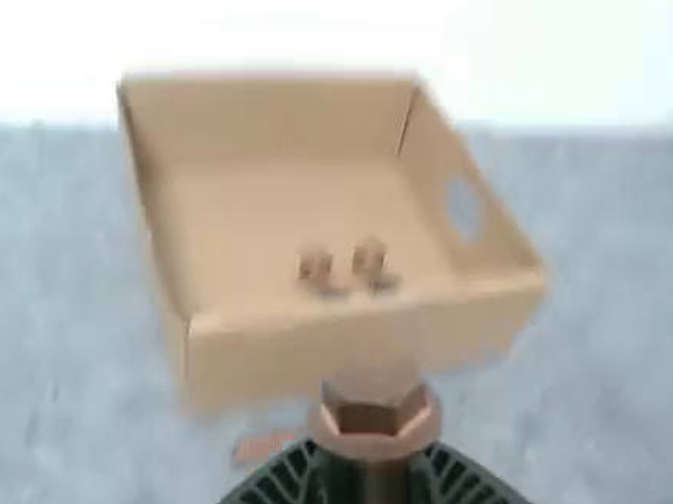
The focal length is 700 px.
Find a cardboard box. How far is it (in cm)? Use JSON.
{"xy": [258, 169], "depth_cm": 46.8}
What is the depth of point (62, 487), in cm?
30.2
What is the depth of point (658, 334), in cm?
47.2
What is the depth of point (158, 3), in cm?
43.1
